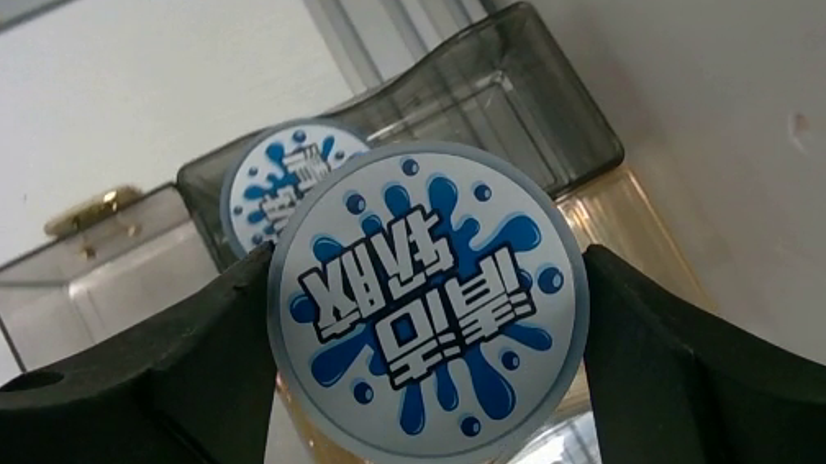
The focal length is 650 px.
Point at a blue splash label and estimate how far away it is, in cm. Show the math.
Pixel: (430, 318)
Opposite edges: (269, 305), (585, 305)
Apparent size = 585 - 269 = 316 px
Actual size ~ 5.8 cm
Depth = focal length * actual size / apparent size = 650 * 5.8 / 316 = 11.9 cm
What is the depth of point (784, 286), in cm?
24.8
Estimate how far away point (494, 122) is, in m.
0.34
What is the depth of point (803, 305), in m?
0.24
